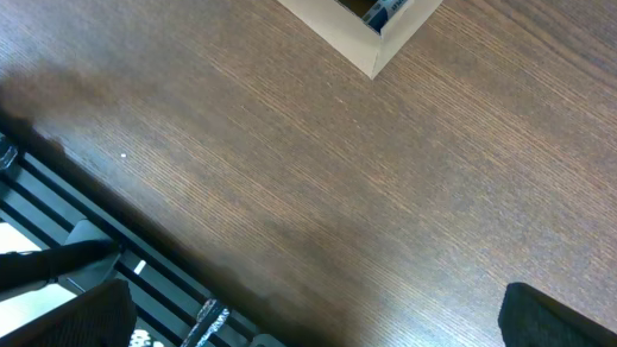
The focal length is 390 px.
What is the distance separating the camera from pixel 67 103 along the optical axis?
0.355 meters

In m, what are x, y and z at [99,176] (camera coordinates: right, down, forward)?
(-0.188, 0.002, 0.351)

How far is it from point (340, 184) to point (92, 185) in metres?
0.223

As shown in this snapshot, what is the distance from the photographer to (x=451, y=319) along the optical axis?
1.034ft

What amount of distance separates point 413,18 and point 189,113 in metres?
0.203

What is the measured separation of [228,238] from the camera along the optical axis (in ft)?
1.104

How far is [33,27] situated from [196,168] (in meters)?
0.209

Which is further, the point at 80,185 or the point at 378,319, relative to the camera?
the point at 80,185

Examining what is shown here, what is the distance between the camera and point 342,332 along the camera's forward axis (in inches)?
12.79

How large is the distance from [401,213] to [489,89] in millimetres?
127

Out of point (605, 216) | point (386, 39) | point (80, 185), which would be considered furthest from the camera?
point (80, 185)

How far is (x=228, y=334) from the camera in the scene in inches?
12.38

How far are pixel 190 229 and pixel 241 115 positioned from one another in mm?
109

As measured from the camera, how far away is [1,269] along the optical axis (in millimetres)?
236

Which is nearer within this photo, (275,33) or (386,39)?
(386,39)

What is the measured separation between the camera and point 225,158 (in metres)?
0.338

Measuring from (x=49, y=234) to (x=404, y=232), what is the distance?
301 millimetres

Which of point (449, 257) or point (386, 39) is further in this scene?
point (449, 257)

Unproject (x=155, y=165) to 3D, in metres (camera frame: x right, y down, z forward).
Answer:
(-0.136, -0.007, 0.345)

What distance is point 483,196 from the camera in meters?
0.314

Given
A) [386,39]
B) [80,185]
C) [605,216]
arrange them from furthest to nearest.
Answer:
[80,185] > [605,216] > [386,39]

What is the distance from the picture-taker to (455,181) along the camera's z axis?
1.038 feet

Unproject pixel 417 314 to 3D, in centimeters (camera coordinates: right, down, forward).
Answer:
(9.0, 11.5, 31.8)
